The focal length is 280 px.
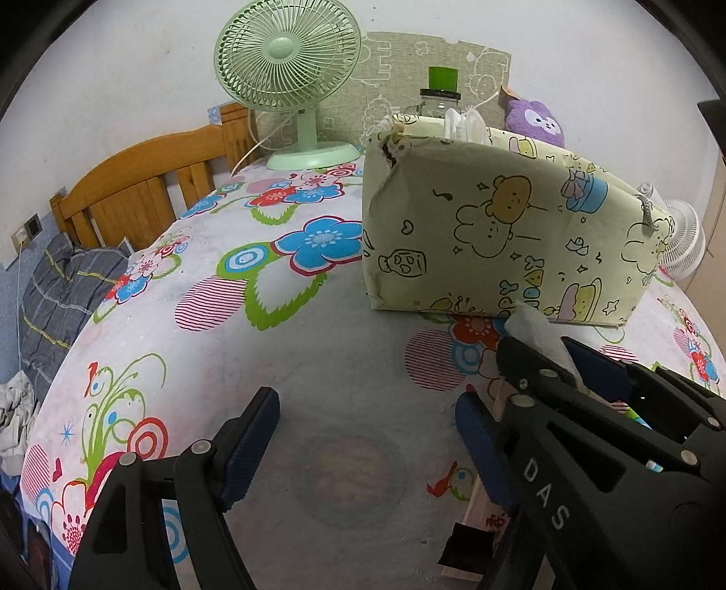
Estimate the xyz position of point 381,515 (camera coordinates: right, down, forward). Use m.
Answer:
(0.006, 0.075, 0.086)

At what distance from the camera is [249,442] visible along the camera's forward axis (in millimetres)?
75

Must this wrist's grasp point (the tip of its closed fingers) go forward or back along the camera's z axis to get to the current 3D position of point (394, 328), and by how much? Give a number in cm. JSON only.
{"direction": "forward", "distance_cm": 2.3}

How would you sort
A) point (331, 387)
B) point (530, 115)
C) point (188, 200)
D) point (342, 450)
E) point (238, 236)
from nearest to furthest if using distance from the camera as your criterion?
1. point (342, 450)
2. point (331, 387)
3. point (238, 236)
4. point (530, 115)
5. point (188, 200)

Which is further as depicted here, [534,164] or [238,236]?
[238,236]

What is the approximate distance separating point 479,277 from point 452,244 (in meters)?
0.026

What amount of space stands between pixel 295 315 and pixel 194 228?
206 millimetres

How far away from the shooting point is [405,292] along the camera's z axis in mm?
146

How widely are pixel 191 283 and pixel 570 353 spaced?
25.6 cm

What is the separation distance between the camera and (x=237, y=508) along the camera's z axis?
8.4cm

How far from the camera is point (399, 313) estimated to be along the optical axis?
0.162 meters

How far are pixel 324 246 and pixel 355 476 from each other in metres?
0.171

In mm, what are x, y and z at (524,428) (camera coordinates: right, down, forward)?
(37, 26, 54)

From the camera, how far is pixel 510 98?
398 mm

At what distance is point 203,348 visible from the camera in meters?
0.144

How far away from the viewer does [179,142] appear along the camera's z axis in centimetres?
45.3

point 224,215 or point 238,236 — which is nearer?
point 238,236

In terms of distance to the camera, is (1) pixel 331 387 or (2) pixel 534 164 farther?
(1) pixel 331 387

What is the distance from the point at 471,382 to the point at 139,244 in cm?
95.2

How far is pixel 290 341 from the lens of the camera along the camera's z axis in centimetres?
14.9

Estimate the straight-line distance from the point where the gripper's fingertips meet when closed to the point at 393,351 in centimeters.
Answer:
2.5

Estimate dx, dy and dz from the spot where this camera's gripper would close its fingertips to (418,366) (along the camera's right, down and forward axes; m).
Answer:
(0.026, -0.010, 0.005)

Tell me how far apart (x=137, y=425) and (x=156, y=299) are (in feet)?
0.366

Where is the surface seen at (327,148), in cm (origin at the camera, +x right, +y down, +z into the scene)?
(-6.8, -29.8, 42.8)

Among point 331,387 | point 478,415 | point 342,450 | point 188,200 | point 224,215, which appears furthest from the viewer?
point 188,200

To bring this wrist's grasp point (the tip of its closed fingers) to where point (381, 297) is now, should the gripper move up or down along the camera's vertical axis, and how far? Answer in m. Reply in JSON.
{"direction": "up", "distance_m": 0.045}

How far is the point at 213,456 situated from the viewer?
63mm
